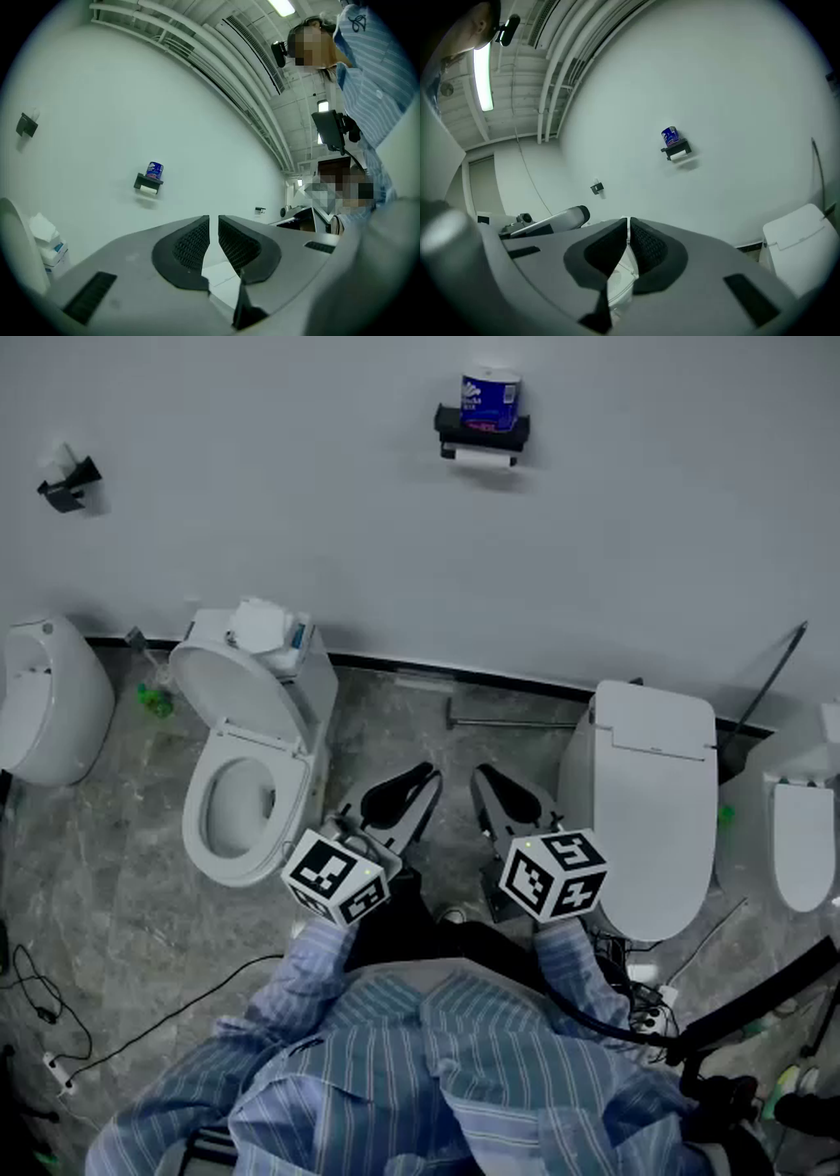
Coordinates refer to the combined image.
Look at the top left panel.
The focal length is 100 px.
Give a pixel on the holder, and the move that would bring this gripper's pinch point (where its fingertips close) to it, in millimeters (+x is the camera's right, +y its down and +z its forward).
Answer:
(148, 183), offset (-452, 65, 515)

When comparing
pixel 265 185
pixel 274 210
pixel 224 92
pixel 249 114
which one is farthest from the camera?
pixel 274 210

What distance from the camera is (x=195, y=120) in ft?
3.26

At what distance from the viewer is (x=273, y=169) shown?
8.681 feet

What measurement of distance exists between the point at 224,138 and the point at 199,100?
581mm

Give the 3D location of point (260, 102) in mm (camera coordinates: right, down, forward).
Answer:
(803, -1056, 1330)

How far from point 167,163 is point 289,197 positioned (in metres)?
5.15

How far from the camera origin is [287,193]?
12.690 ft

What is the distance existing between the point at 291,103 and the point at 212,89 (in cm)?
157.8

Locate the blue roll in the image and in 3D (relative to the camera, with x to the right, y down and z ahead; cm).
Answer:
[154, 170], at (-36.3, 1.9, 58.7)

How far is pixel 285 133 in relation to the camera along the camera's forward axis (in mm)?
2156

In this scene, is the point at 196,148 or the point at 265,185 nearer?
the point at 196,148

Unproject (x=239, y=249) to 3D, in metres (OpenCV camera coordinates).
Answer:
(0.026, 0.073, 0.072)

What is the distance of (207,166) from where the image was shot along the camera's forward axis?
1004 millimetres

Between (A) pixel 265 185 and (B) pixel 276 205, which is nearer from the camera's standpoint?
(A) pixel 265 185

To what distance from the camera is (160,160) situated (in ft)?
2.32

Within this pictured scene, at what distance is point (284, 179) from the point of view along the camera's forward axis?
3801mm

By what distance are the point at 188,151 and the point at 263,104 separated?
1.44 metres

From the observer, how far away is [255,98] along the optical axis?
4.524 ft
